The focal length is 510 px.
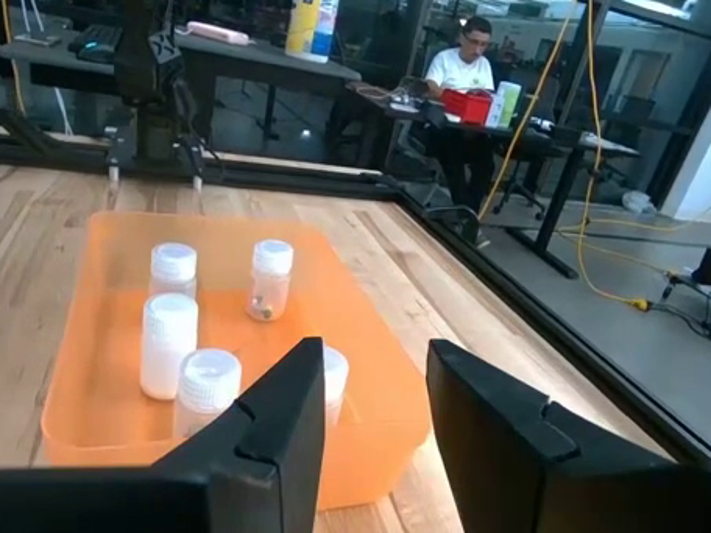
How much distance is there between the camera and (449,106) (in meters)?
2.566

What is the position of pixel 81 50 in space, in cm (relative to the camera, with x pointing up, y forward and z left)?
(50.7, 115.3, 64.2)

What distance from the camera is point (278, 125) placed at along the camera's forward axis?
3.447 m

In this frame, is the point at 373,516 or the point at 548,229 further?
the point at 548,229

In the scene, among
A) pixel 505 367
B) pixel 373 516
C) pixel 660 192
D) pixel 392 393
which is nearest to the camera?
pixel 373 516

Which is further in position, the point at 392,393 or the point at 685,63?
the point at 685,63

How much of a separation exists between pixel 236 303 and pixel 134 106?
36.2 centimetres

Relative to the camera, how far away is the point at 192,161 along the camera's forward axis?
675 millimetres

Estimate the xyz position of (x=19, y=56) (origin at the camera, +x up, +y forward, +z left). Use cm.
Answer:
(44.9, 104.4, 71.9)

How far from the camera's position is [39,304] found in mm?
373

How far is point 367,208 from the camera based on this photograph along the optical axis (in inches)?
30.04

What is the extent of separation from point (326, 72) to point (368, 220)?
0.653 metres

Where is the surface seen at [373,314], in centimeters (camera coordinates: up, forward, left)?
(-3.2, 34.6, -1.2)

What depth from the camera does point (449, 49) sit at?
2.869m

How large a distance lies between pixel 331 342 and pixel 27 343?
0.213m

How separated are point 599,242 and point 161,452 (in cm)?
399.7

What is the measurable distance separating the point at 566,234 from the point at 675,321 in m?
1.118

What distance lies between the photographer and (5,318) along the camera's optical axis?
1.144ft

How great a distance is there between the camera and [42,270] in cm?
41.5

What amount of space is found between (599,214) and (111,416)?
442.4 cm

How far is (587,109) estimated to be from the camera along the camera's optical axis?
3467 mm

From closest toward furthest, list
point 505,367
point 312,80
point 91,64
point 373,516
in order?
point 373,516
point 505,367
point 91,64
point 312,80
